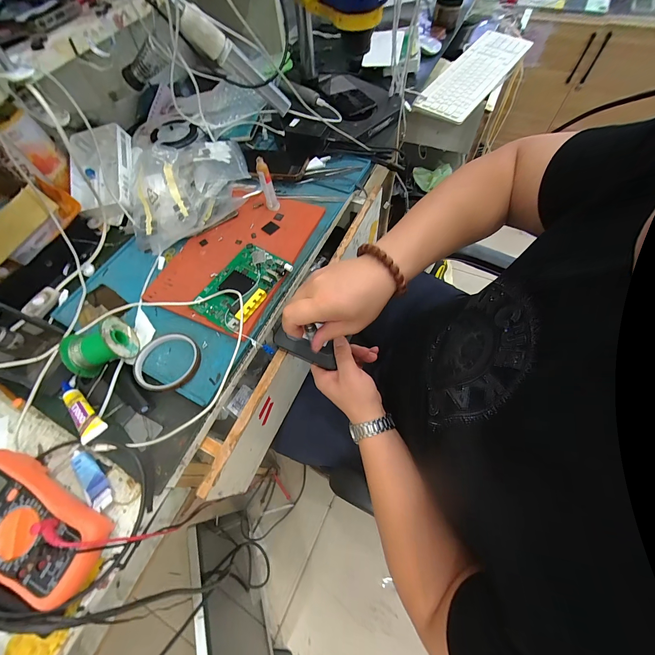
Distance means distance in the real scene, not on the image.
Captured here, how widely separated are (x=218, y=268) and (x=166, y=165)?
200 mm

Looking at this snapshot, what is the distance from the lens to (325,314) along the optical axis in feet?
1.034

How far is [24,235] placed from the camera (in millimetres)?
462

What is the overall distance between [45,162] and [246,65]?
40.4 cm

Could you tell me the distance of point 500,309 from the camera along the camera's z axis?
0.312 m

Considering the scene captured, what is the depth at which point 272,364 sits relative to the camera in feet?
1.453

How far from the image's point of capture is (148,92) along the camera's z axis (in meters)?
0.731

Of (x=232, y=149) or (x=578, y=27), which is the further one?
(x=578, y=27)

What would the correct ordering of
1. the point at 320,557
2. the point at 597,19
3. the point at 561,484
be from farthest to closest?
the point at 597,19
the point at 320,557
the point at 561,484

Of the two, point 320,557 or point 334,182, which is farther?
point 320,557

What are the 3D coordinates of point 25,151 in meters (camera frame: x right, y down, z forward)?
(-0.524, -0.305, 0.506)

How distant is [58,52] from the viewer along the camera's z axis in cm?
39.7

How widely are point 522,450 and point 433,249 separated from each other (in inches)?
10.78

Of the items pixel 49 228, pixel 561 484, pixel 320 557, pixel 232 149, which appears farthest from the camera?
pixel 320 557

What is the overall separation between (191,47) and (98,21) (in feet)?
0.407

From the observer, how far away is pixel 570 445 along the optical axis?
342mm

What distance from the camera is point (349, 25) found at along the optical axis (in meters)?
0.498

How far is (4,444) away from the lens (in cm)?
39.6

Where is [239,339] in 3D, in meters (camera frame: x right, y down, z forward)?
(-0.126, 0.017, 0.420)

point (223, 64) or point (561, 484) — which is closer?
point (561, 484)

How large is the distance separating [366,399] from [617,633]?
295mm

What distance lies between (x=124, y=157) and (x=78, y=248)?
0.633ft

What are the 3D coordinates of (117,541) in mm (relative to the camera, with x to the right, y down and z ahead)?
(-230, 234, 319)
